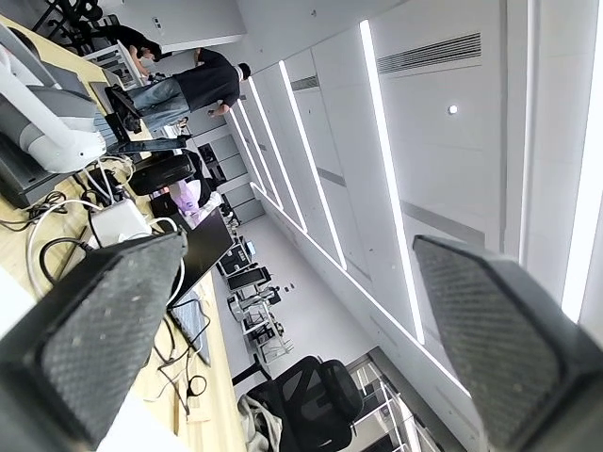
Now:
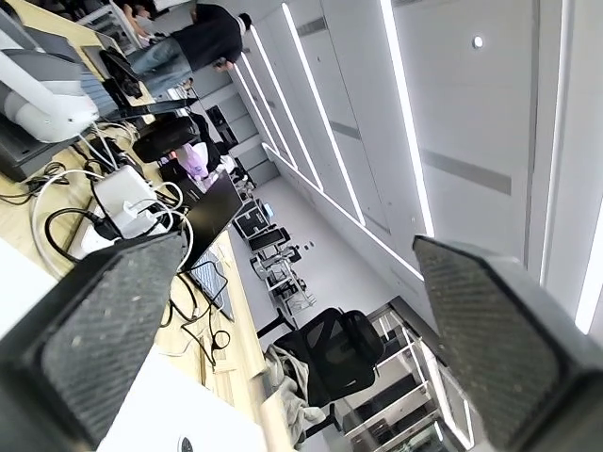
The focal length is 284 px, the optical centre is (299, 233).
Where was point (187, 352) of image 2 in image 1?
[161, 397]
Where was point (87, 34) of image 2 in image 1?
[94, 70]
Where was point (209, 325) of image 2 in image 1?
[186, 368]
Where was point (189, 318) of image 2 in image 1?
[167, 360]
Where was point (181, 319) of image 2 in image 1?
[159, 360]
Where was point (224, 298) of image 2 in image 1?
[203, 341]
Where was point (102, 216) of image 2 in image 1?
[96, 247]
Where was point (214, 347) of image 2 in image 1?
[189, 394]
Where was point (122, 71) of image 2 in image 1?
[125, 107]
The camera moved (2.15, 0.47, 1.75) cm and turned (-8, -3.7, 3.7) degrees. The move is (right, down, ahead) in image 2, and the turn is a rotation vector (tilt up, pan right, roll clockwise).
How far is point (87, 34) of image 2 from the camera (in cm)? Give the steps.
Same point in image 1: (94, 70)
Lens distortion: small
Without the rotation = (94, 70) rotated by (8, 3.7, -3.7) degrees = (92, 36)
Parallax in x = 92 - 87 = 5 px, too small to triangulate
Depth ≈ 111.0 cm
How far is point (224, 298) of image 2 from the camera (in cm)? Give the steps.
Same point in image 1: (203, 341)
Lens distortion: small
Without the rotation = (203, 341) rotated by (8, 3.7, -3.7) degrees = (232, 301)
Parallax in x = 232 - 224 = 8 px, too small to triangulate
Depth ≈ 91.3 cm
